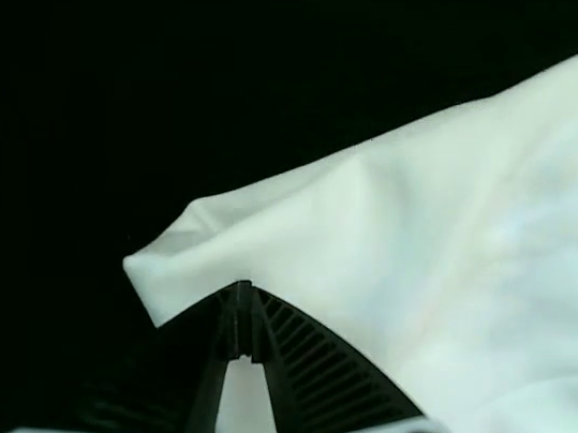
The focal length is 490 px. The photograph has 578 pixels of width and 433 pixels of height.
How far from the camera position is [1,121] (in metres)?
0.16

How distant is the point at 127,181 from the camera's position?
0.535 ft

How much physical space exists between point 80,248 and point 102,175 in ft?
0.09

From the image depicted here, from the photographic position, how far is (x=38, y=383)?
17.2cm

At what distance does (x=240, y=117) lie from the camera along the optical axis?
162 millimetres

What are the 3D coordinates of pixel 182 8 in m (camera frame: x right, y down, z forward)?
(-0.034, -0.066, 0.156)

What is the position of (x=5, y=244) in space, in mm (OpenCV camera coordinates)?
(-95, 10, 165)

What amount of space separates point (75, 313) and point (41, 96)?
73mm

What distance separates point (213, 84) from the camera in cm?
16.1

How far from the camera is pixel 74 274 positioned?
0.17 metres

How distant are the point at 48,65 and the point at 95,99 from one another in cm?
1.8

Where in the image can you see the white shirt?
(442, 247)

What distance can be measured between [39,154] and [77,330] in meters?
0.06

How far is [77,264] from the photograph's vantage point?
167 millimetres

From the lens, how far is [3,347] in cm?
17.1
